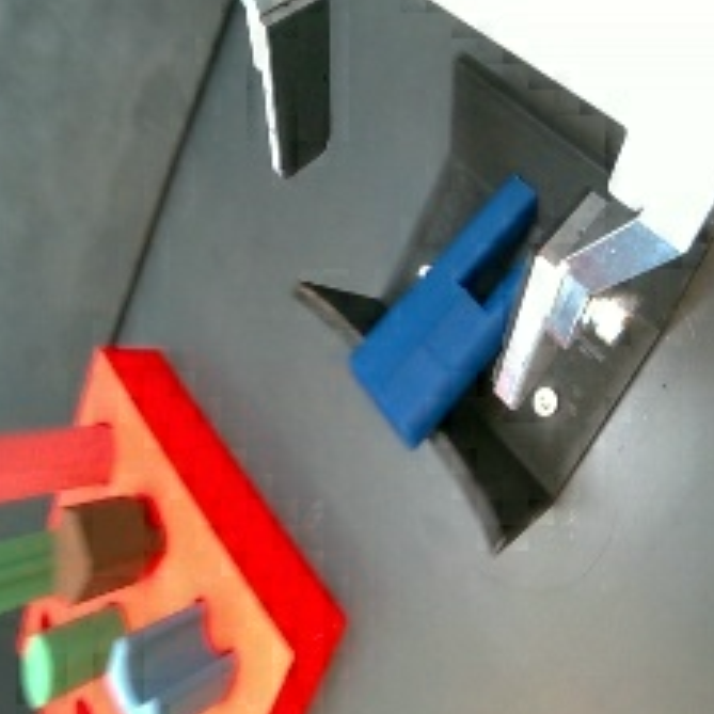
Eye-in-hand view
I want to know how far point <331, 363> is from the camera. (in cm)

Maybe 30.9 cm.

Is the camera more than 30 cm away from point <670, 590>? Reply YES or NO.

NO.

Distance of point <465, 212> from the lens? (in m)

0.252 m.

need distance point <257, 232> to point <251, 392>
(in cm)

Best guess: 8.3 cm.

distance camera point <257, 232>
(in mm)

Roughly 347 mm from the viewpoint.

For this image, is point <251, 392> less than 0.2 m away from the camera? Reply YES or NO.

NO.

